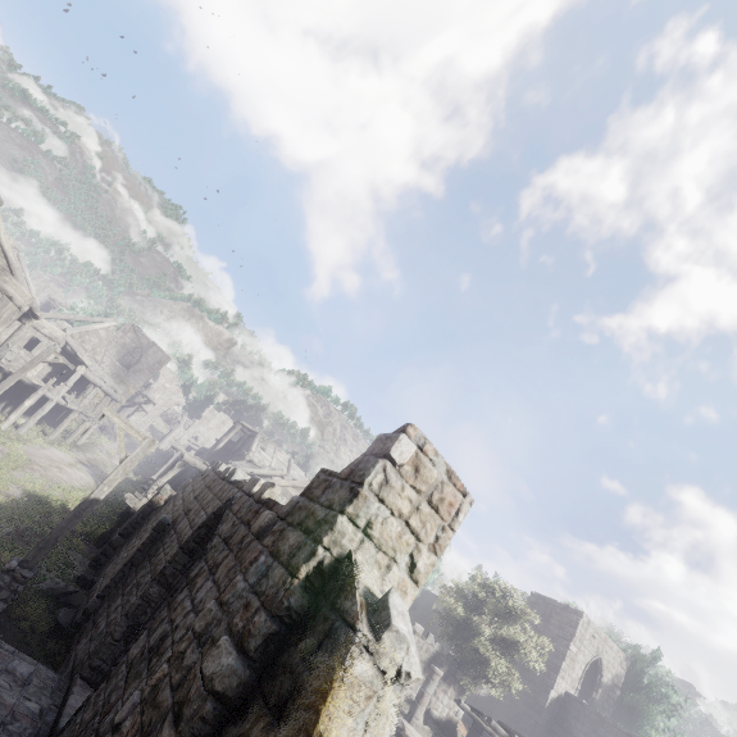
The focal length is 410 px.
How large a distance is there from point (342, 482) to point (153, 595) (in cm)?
643

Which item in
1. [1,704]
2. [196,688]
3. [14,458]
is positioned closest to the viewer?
[196,688]

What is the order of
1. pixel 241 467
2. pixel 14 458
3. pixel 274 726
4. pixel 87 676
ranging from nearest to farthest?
pixel 274 726 < pixel 87 676 < pixel 14 458 < pixel 241 467

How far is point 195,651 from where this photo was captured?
13.2 feet

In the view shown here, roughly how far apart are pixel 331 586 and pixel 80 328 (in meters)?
30.9

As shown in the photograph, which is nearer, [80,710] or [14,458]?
[80,710]

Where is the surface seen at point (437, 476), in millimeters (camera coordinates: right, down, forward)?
(780, 1234, 4627)

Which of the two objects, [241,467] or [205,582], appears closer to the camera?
[205,582]

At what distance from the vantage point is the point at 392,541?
4285 mm

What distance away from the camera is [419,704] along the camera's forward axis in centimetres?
1696

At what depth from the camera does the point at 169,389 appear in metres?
68.9

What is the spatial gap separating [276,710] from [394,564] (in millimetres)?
1626

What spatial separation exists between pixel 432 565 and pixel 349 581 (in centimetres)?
128

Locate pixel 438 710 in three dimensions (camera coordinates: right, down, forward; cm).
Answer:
(350, 1713, 2019)

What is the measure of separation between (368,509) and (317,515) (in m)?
0.61

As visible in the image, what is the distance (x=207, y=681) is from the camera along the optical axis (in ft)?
11.1

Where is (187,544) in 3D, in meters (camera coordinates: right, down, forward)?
(-3.87, 3.79, 8.65)

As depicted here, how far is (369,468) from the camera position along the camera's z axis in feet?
14.4

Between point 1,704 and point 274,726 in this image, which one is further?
point 1,704

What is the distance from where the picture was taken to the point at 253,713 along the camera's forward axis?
125 inches

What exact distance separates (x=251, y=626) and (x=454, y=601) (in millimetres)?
23359

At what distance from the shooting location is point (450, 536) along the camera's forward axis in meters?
4.63

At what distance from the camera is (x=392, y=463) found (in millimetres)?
4389
